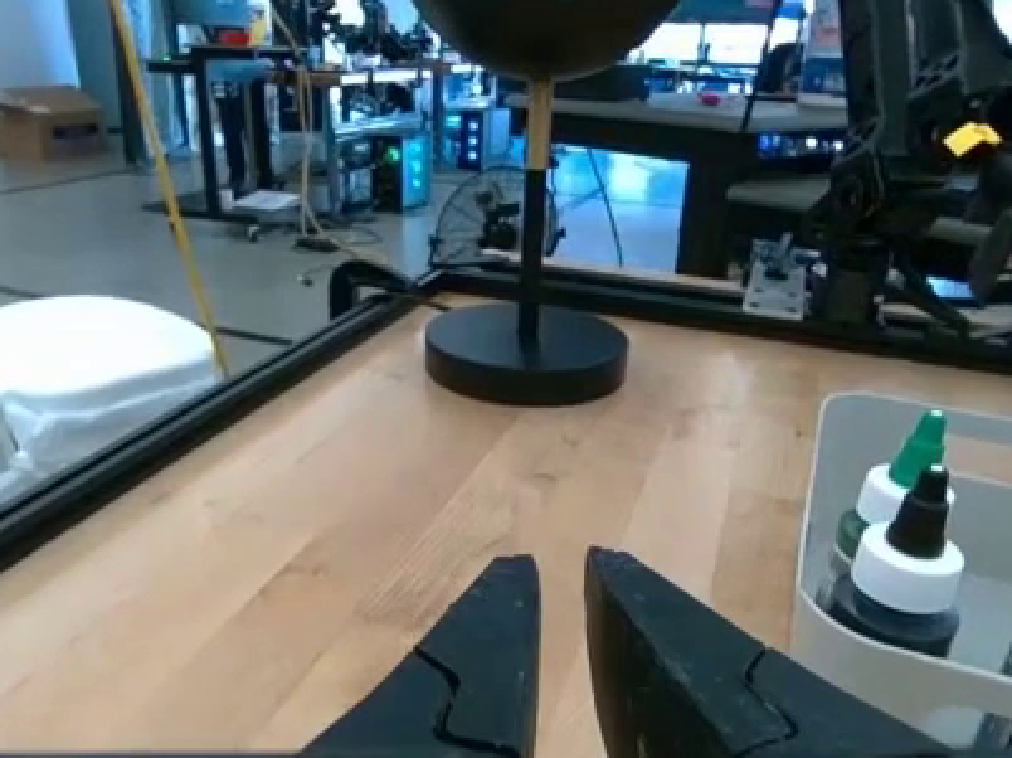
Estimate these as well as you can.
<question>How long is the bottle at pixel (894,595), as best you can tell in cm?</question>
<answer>4.8</answer>
